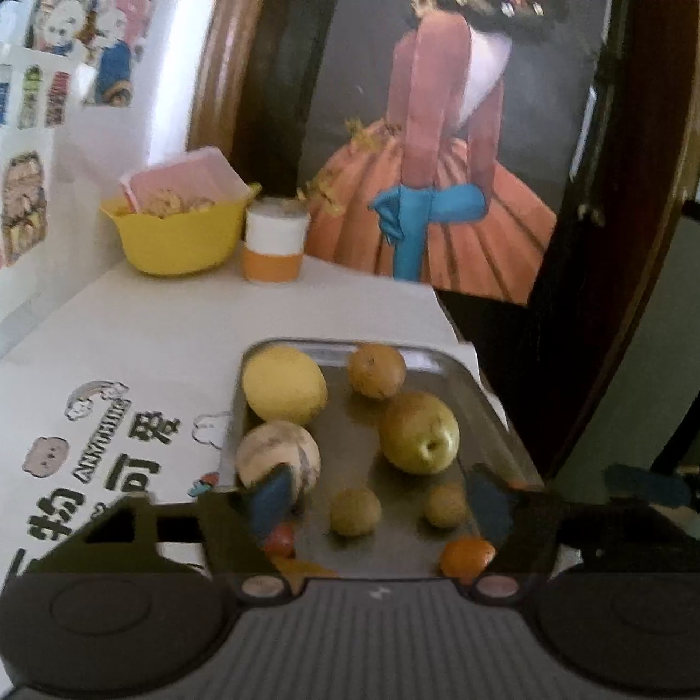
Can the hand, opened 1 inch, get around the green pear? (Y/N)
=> N.
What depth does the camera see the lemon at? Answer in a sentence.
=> From the viewpoint of this photo, the lemon is 10.1 inches away.
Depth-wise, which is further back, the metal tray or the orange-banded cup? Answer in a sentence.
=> Between the metal tray and the orange-banded cup, the object deeper in the scene is the orange-banded cup.
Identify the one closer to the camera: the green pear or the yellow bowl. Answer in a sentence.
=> The green pear and the yellow bowl differ in depth, and the closer of them is the green pear.
